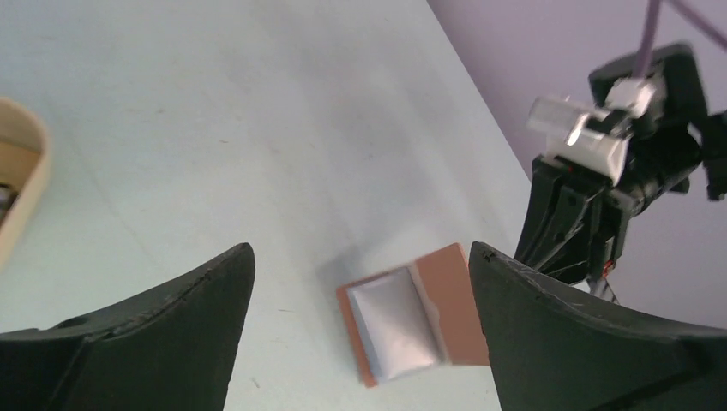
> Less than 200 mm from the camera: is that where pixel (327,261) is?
No
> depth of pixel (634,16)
592 mm
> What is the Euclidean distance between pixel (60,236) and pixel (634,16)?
810 mm
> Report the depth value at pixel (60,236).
277 mm
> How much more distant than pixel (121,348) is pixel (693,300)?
607 mm
